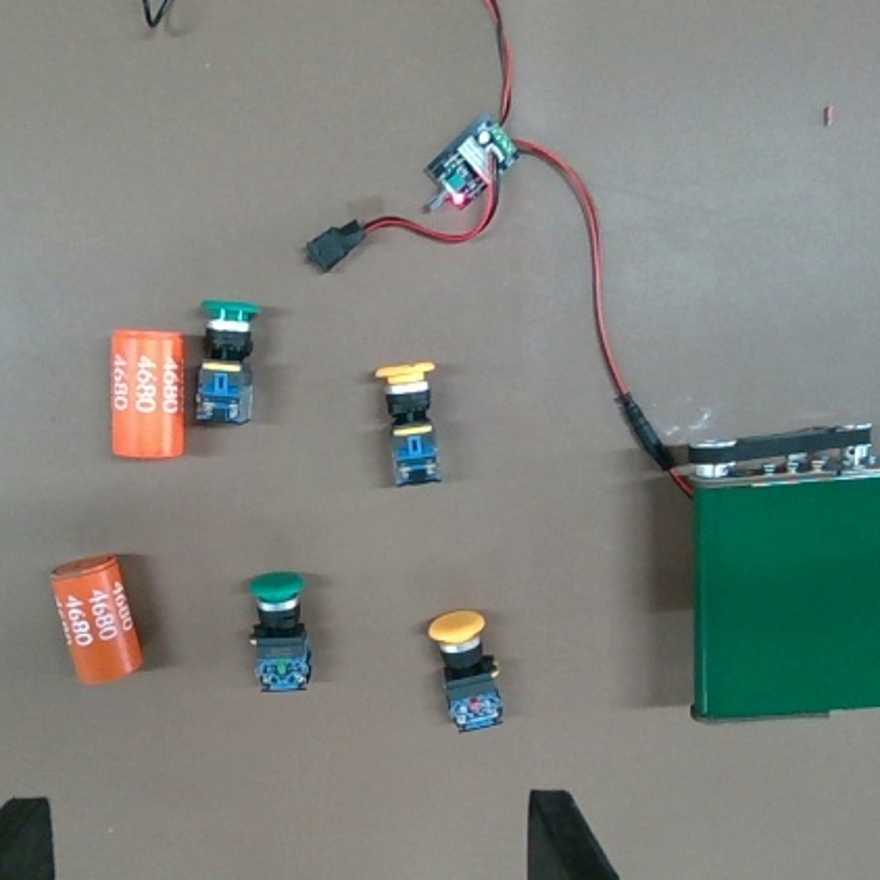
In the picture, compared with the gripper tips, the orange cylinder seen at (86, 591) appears higher.
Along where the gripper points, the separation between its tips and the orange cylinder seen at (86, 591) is 375 millimetres.
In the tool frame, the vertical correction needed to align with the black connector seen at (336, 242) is 201 millimetres up.
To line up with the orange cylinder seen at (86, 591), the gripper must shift left.
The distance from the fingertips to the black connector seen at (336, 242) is 426 millimetres.
